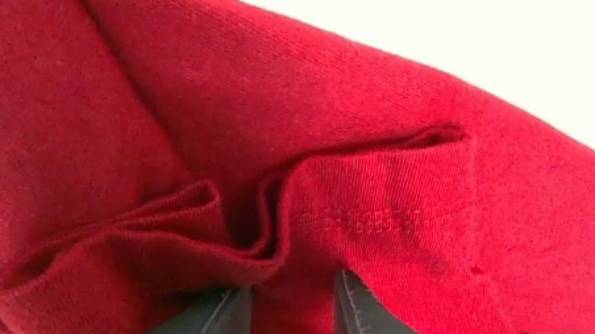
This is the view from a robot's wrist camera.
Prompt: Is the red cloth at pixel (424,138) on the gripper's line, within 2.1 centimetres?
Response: no

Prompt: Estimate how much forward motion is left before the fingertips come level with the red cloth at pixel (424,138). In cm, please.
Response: 2.1 centimetres

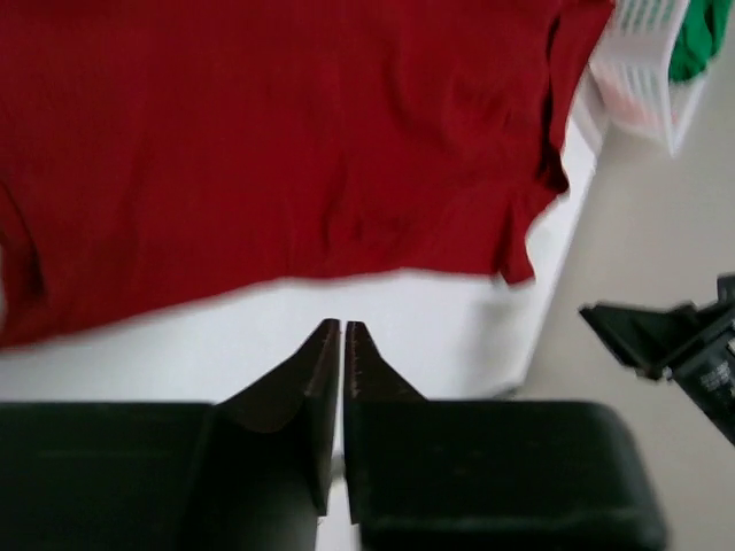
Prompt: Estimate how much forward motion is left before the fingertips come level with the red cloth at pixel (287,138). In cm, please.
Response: 13.3 centimetres

